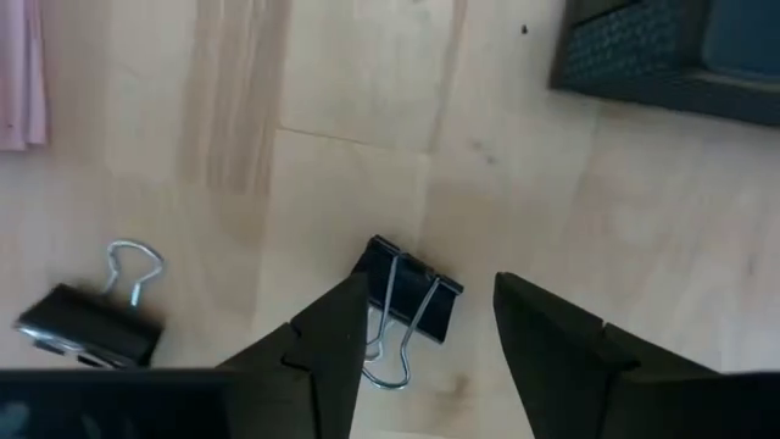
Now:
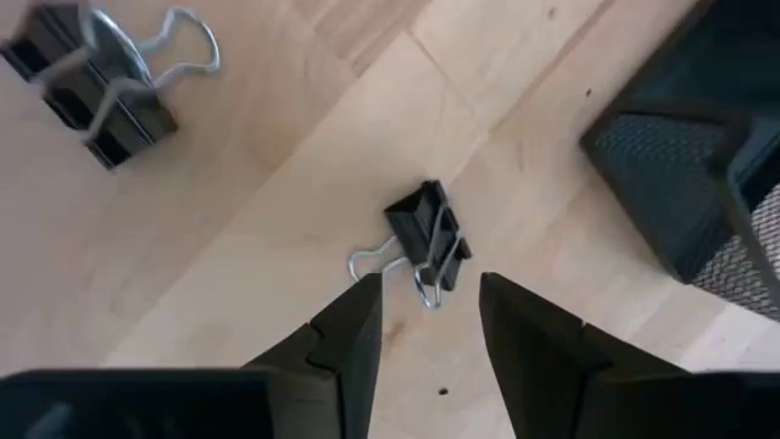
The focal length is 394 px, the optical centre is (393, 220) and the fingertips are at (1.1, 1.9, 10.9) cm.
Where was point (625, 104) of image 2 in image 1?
[575, 14]
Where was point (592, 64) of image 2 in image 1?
[505, 2]
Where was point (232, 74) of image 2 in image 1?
[175, 263]
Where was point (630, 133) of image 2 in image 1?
[594, 43]
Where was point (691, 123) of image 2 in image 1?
out of view
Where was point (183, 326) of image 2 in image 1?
out of view
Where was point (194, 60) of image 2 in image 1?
[144, 274]
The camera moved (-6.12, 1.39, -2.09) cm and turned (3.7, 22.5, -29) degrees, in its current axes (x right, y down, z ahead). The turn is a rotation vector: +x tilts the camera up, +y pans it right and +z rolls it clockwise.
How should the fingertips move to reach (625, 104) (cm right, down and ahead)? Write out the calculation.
Match in image 1: (575, 14)
Lens distortion: small
Without the rotation = (575, 14) rotated by (-3.7, -22.5, 29) degrees = (470, 129)
Disparity in x = 470 − 625 = -155 px
Pixels from centre = 470 − 393 = 77 px
Depth = (focal length × move right − pixels from centre × move ahead) / disparity = (394 × (-6.12) − 77 × (-2.09)) / (-155) = (-2411.28 − (-160.93)) / (-155) = -2250.35 / (-155) = 14.5 cm
Right of the camera ≈ 8.7 cm
Down from the camera ≈ -4.3 cm
Offset = (right, down, depth) − fingertips = (8.7, -4.3, 14.5) − (1.1, 1.9, 10.9) = (7.6, -6.2, 3.6) cm
Between the fingers? no
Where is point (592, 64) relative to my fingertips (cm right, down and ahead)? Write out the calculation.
Match in image 1: (505, 2)
Lens distortion: small
Without the rotation = (505, 2) rotated by (-3.7, -22.5, 29) degrees = (429, 84)
Disparity in x = 429 − 592 = -163 px
Pixels from centre = 429 − 393 = 36 px
Depth = (focal length × move right − pixels from centre × move ahead) / disparity = (394 × (-6.12) − 36 × (-2.09)) / (-163) = (-2411.28 − (-75.24)) / (-163) = -2336.04 / (-163) = 14.3 cm
Right of the camera ≈ 7.3 cm
Down from the camera ≈ -5.8 cm
Offset = (right, down, depth) − fingertips = (7.3, -5.8, 14.3) − (1.1, 1.9, 10.9) = (6.2, -7.7, 3.4) cm
Between the fingers? no
